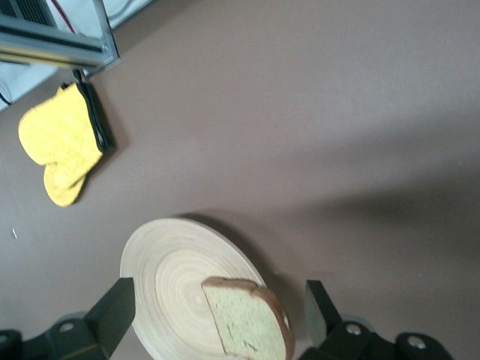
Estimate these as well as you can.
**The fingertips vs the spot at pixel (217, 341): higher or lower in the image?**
Higher.

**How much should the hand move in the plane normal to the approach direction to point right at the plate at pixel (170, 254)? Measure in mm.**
Left by 104 millimetres, then down by 97 millimetres.

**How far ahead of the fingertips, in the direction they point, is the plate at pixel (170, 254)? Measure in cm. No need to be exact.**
31 centimetres.

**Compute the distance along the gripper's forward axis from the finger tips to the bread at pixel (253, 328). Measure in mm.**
193 millimetres.

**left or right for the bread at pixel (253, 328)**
Right.

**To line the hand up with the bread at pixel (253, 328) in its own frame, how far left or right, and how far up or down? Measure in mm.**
Right by 28 millimetres, then down by 154 millimetres.

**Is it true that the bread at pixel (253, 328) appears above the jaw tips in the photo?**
No.

